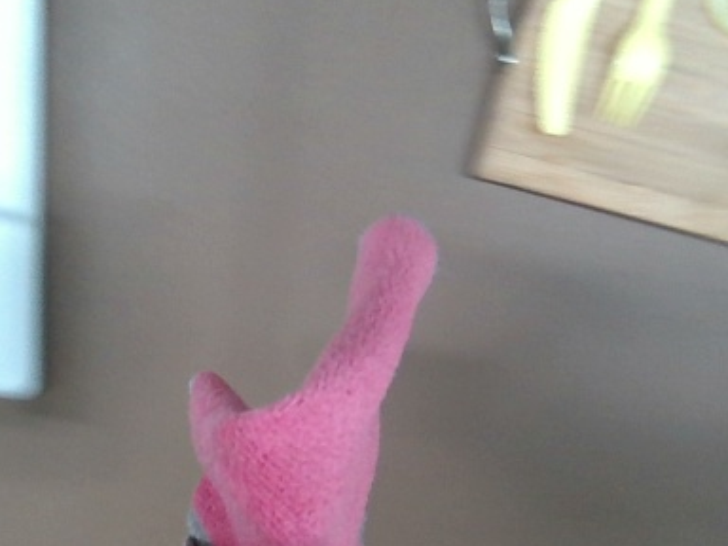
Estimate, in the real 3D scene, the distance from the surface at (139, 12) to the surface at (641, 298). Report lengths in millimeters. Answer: approximately 350 mm
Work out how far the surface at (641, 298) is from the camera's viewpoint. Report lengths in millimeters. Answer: approximately 479 mm
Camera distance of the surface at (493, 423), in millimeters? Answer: approximately 480 mm
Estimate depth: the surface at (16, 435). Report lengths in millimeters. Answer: approximately 445 mm
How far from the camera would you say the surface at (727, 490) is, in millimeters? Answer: approximately 505 mm
